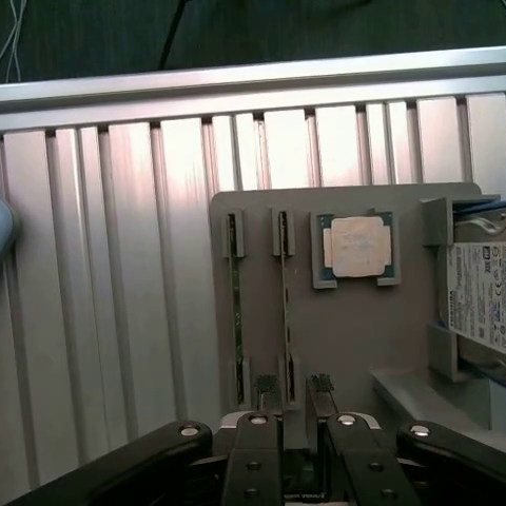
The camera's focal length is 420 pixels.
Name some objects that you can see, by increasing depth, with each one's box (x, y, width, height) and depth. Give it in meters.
gray plastic holder: [422, 195, 78, 188]; 0.290 m
gray plastic holder: [210, 182, 272, 266]; 0.314 m

